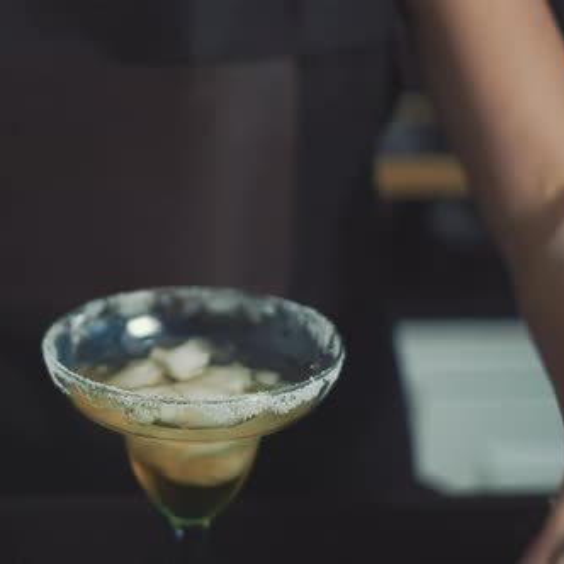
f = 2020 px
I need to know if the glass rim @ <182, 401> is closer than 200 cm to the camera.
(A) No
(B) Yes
B
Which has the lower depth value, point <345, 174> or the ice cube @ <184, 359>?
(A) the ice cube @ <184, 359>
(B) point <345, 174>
A
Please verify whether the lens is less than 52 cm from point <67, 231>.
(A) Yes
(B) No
B
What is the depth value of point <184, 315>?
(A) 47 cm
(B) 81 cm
B
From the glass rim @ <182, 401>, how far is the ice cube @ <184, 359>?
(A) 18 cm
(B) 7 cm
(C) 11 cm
B
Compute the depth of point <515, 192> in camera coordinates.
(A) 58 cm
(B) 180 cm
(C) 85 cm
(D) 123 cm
C
